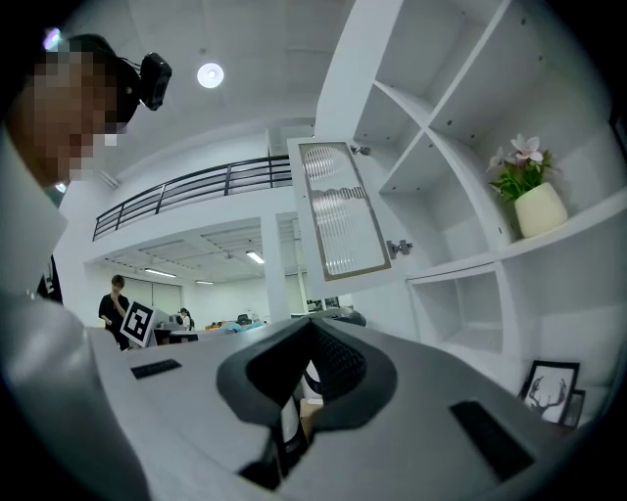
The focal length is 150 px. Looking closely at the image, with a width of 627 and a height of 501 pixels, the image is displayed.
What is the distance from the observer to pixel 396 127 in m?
0.515

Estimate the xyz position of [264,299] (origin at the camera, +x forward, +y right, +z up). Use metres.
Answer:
(4.824, -1.746, -1.851)

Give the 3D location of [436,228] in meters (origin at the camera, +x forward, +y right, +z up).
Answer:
(0.484, 0.478, 0.071)

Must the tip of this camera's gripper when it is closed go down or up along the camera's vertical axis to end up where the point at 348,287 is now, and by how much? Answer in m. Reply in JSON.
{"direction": "down", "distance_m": 0.059}

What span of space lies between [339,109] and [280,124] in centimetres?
244.1

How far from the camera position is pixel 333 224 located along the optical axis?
0.451 metres

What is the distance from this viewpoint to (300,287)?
519.0 centimetres

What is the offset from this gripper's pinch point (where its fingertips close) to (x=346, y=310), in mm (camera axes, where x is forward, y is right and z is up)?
(983, 255, -448)

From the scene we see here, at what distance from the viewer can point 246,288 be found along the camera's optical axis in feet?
15.874

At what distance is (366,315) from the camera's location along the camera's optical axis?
1.296 meters

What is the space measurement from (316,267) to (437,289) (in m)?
0.414

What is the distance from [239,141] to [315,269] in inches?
150.68

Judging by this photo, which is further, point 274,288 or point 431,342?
point 274,288

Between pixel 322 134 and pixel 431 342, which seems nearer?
pixel 431 342

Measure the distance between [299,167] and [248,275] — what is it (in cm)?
481.1

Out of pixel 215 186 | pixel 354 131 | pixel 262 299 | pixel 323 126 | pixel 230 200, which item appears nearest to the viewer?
pixel 354 131

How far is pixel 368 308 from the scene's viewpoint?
4.069 feet

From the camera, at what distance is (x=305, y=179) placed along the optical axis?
0.494 meters

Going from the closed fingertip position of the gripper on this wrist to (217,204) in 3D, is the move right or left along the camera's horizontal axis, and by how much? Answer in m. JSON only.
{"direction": "left", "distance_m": 1.407}

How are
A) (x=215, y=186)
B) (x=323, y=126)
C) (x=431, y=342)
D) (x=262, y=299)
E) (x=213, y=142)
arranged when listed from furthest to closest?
(x=262, y=299) → (x=213, y=142) → (x=215, y=186) → (x=323, y=126) → (x=431, y=342)

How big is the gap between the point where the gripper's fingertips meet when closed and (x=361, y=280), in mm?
332

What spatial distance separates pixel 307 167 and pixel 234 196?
1885mm

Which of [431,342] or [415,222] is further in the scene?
[415,222]

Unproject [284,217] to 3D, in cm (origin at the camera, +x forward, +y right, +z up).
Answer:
(206.1, -42.4, 41.1)

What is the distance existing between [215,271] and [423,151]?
5.111 metres

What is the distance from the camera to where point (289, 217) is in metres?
2.089

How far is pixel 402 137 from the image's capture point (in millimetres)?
542
